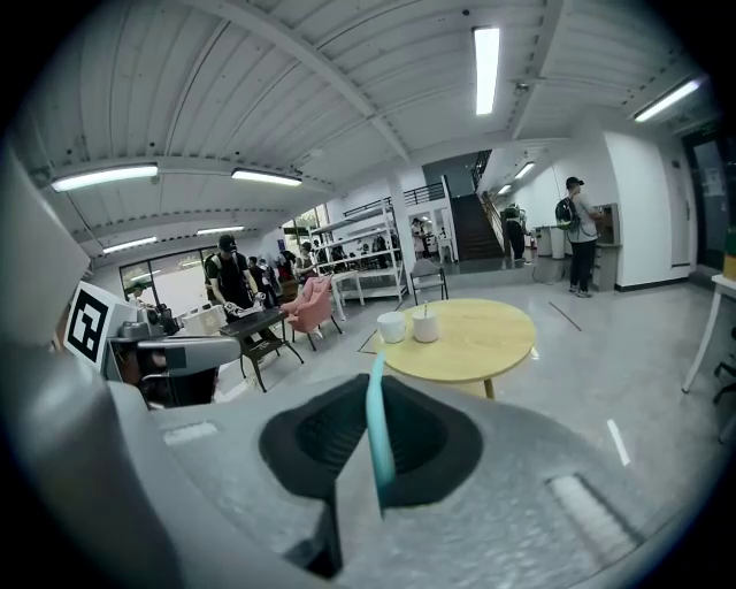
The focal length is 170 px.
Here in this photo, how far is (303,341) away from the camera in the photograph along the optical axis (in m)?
2.563

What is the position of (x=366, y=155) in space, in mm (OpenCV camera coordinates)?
(-104, -2623, 2888)

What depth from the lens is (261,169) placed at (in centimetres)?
231.4

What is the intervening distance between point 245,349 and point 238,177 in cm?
231.2

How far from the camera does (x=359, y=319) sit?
2964mm

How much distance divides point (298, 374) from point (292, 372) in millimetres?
111

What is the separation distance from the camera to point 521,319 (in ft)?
1.729

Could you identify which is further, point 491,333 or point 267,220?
point 267,220

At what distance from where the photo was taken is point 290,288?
236.57 inches

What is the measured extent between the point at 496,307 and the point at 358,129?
295.0 cm

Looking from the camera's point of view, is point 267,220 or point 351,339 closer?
point 351,339

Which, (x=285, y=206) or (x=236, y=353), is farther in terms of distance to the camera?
(x=285, y=206)

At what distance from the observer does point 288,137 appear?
184.5 cm

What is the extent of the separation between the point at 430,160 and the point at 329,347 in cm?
384.0

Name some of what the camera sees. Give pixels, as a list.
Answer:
- teal straw (378, 431)

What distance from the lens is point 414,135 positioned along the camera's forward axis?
93.30 inches

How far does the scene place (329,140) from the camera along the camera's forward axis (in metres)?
2.187

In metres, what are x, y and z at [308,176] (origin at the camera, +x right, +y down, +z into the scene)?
(-1.337, -2.429, 3.198)
